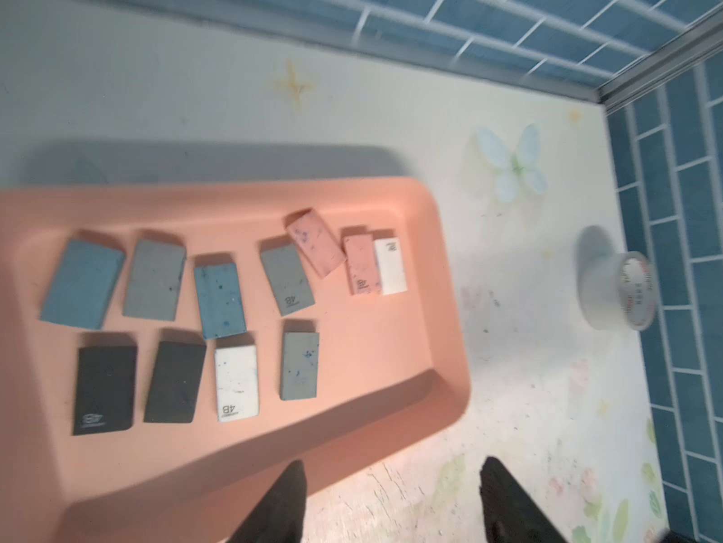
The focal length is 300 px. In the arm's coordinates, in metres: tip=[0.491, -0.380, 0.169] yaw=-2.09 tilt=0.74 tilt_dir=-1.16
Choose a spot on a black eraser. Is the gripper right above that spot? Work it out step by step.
Black eraser: pixel (106, 364)
Spot straight below the gripper: (300, 387)
Error right in the picture ≈ -0.107 m
Error up in the picture ≈ 0.020 m
Picture right, in the arm's axes = (cos(yaw), sin(yaw)) = (cos(-2.09), sin(-2.09)) = (-0.496, -0.868)
Picture up, in the arm's axes = (-sin(yaw), cos(yaw)) = (0.868, -0.496)
Move = error right · picture right + error up · picture up = -0.107 · (-0.496, -0.868) + 0.020 · (0.868, -0.496) = (0.070, 0.083) m
Target = tip + move = (0.491, -0.380) + (0.070, 0.083) = (0.561, -0.297) m
Distance to move = √(0.070² + 0.083²) = 0.109 m
Lined up (within 0.02 m)? 0.109 ≥ 0.02, so no
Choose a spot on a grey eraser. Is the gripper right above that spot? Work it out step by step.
Grey eraser: pixel (299, 372)
Spot straight below the gripper: (300, 387)
Error right in the picture ≈ -0.001 m
Error up in the picture ≈ 0.010 m
Picture right, in the arm's axes = (cos(yaw), sin(yaw)) = (cos(-2.09), sin(-2.09)) = (-0.496, -0.868)
Picture up, in the arm's axes = (-sin(yaw), cos(yaw)) = (0.868, -0.496)
Move = error right · picture right + error up · picture up = -0.001 · (-0.496, -0.868) + 0.010 · (0.868, -0.496) = (0.009, -0.004) m
Target = tip + move = (0.491, -0.380) + (0.009, -0.004) = (0.500, -0.384) m
Distance to move = √(0.009² + (-0.004)²) = 0.010 m
Lined up (within 0.02 m)? 0.010 < 0.02, so yes
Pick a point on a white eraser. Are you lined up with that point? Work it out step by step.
White eraser: pixel (233, 359)
Spot straight below the gripper: (300, 387)
Error right in the picture ≈ -0.043 m
Error up in the picture ≈ 0.020 m
Picture right, in the arm's axes = (cos(yaw), sin(yaw)) = (cos(-2.09), sin(-2.09)) = (-0.496, -0.868)
Picture up, in the arm's axes = (-sin(yaw), cos(yaw)) = (0.868, -0.496)
Move = error right · picture right + error up · picture up = -0.043 · (-0.496, -0.868) + 0.020 · (0.868, -0.496) = (0.039, 0.027) m
Target = tip + move = (0.491, -0.380) + (0.039, 0.027) = (0.530, -0.353) m
Distance to move = √(0.039² + 0.027²) = 0.047 m
Lined up (within 0.02 m)? 0.047 ≥ 0.02, so no
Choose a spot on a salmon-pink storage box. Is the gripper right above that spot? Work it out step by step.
Salmon-pink storage box: pixel (155, 481)
Spot straight below the gripper: (300, 387)
Error right in the picture ≈ -0.082 m
Error up in the picture ≈ -0.047 m
Picture right, in the arm's axes = (cos(yaw), sin(yaw)) = (cos(-2.09), sin(-2.09)) = (-0.496, -0.868)
Picture up, in the arm's axes = (-sin(yaw), cos(yaw)) = (0.868, -0.496)
Move = error right · picture right + error up · picture up = -0.082 · (-0.496, -0.868) + (-0.047) · (0.868, -0.496) = (0.000, 0.094) m
Target = tip + move = (0.491, -0.380) + (0.000, 0.094) = (0.491, -0.286) m
Distance to move = √(0.000² + 0.094²) = 0.094 m
Lined up (within 0.02 m)? 0.094 ≥ 0.02, so no
